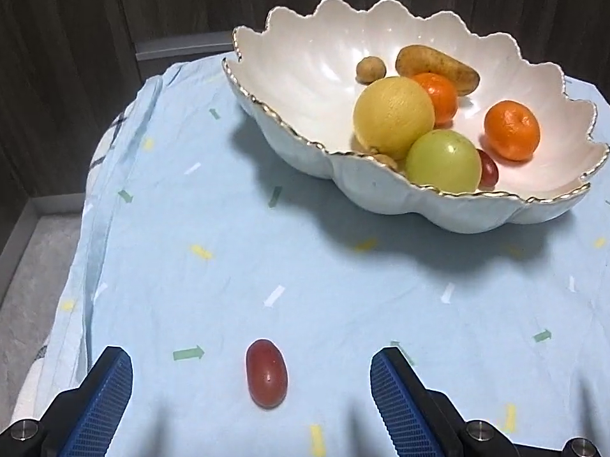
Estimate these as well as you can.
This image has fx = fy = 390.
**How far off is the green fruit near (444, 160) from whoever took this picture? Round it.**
20 centimeters

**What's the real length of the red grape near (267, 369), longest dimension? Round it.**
3 centimeters

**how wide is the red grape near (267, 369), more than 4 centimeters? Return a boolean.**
False

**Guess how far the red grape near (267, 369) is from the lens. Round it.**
16 centimeters

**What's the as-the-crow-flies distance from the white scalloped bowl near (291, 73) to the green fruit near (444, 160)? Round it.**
16 centimeters

